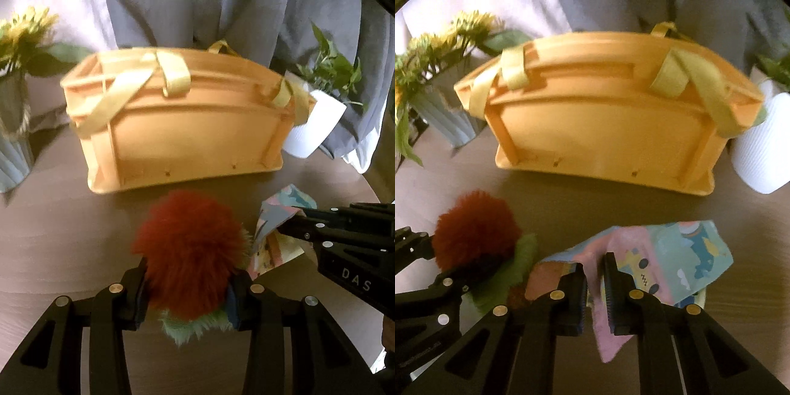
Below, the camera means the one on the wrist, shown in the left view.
Depth reading at point (x=118, y=202)?
approx. 209 mm
Estimate, in the real 3D scene, the distance from point (x=291, y=146) to the red pompom at (x=191, y=249).
approx. 340 mm
Point (x=263, y=278) or the red pompom at (x=191, y=249), which one's closer?
the red pompom at (x=191, y=249)
